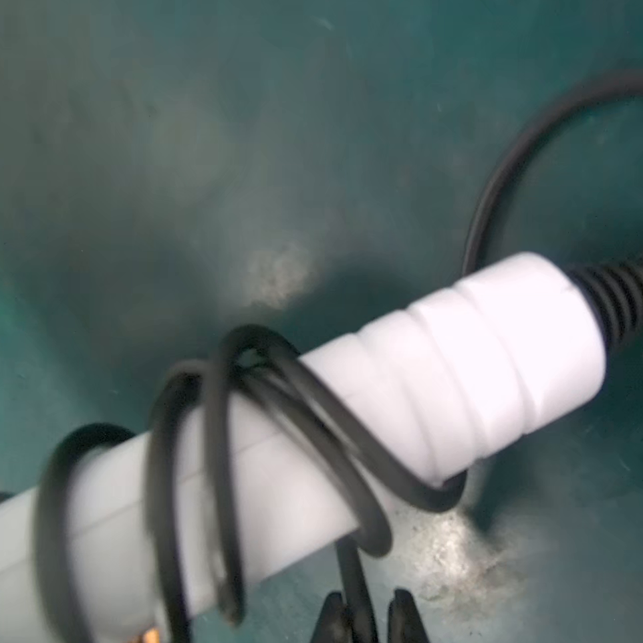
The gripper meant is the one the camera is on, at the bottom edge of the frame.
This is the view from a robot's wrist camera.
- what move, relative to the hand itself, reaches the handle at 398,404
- right 0.6 cm; up 4.5 cm; forward 0.7 cm
